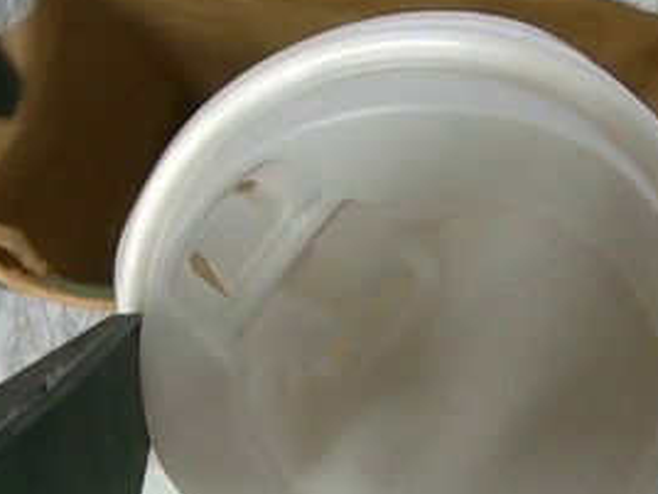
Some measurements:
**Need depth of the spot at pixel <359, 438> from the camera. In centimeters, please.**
approx. 15.1 centimetres

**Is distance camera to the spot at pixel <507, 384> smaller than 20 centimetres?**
yes

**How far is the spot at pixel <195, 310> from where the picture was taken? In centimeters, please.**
approx. 14.3 centimetres

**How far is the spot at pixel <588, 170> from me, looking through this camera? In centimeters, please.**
approx. 13.1 centimetres

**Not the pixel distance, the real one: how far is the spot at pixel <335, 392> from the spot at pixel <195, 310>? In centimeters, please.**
approx. 2.2 centimetres

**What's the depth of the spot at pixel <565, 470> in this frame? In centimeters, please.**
approx. 14.8 centimetres

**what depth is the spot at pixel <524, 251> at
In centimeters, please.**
approx. 13.7 centimetres

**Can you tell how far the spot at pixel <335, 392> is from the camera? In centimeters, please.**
approx. 14.8 centimetres

